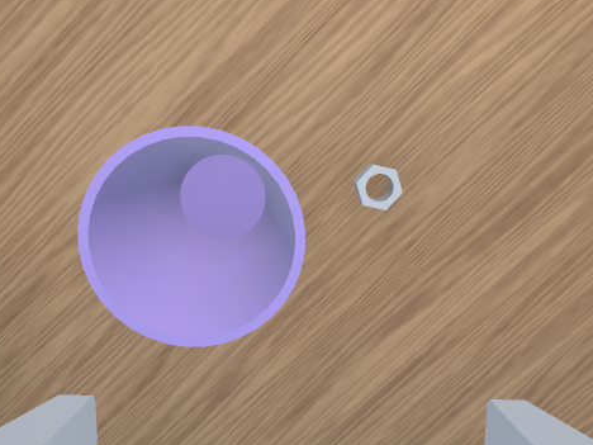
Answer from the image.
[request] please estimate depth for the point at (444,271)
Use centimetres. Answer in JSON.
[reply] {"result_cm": 25.1}
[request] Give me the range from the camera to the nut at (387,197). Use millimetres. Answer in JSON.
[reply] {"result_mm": 236}
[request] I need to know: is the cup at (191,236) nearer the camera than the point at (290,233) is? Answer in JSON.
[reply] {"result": false}
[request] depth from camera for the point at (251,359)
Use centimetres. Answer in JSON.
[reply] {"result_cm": 25.5}
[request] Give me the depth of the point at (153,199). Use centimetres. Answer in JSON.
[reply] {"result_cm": 19.7}
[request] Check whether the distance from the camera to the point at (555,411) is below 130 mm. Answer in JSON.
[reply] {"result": false}
